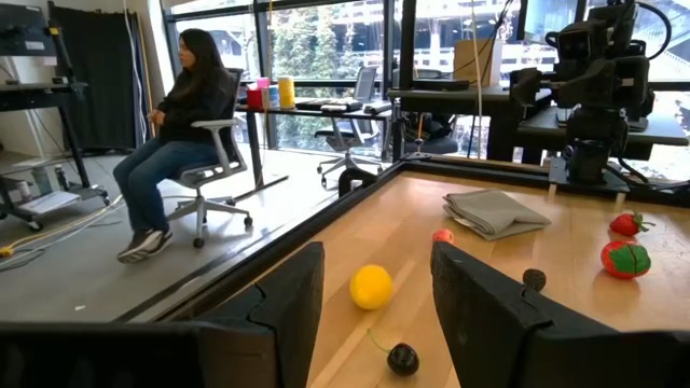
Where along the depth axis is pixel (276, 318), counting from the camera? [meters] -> Roughly 0.061 m
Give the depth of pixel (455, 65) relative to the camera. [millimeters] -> Roughly 1155 mm
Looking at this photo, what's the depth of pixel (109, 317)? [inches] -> Roughly 61.5 in
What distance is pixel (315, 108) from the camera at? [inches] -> Roughly 86.3 in
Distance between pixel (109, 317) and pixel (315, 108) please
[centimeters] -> Roughly 154.2 cm
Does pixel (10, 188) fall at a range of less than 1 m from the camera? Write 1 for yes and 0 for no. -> 0
